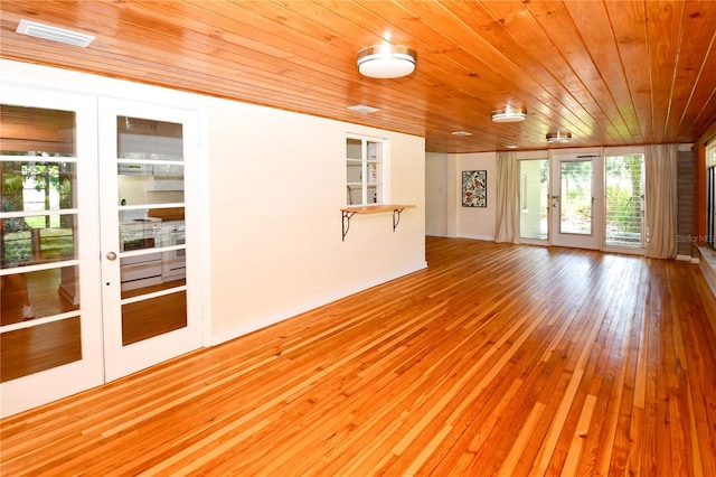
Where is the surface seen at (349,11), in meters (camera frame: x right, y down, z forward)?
(-0.04, -1.12, 2.06)

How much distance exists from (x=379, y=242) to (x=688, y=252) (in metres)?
6.31

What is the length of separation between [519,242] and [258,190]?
26.1 ft

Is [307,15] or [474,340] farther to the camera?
[474,340]

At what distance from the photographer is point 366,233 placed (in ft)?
19.6

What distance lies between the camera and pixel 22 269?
280 centimetres

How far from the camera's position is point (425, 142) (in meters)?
8.27

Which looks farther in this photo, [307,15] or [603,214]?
[603,214]

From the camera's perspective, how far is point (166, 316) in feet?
11.9

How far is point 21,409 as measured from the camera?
2768mm

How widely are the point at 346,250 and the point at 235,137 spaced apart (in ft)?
7.20

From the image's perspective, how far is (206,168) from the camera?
379 cm

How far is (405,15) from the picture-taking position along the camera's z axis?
6.94 ft

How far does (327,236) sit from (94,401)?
299cm

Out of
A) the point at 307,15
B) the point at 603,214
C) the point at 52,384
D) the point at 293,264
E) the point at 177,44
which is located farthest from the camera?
the point at 603,214

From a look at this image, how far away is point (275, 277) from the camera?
455cm

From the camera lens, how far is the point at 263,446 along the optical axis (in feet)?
7.90

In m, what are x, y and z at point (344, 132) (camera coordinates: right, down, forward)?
(-0.18, -1.37, 5.41)

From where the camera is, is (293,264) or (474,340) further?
(293,264)

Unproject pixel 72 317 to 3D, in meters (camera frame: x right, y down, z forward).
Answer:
(-2.08, 0.57, 3.04)

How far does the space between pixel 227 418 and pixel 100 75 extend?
2608 mm

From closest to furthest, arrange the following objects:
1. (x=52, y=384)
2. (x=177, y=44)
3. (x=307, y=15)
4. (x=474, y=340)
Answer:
(x=307, y=15) < (x=177, y=44) < (x=52, y=384) < (x=474, y=340)

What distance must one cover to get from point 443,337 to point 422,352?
43 centimetres
